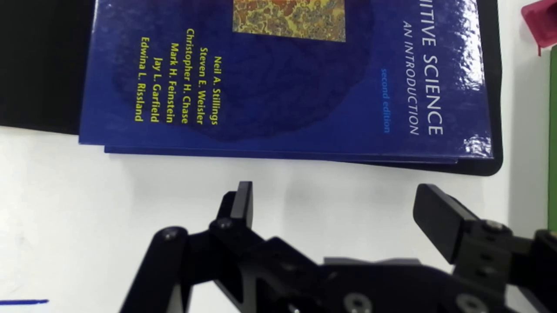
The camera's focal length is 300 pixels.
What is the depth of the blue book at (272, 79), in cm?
19.1
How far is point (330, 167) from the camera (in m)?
0.22
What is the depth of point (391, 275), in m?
0.08
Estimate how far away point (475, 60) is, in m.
0.21
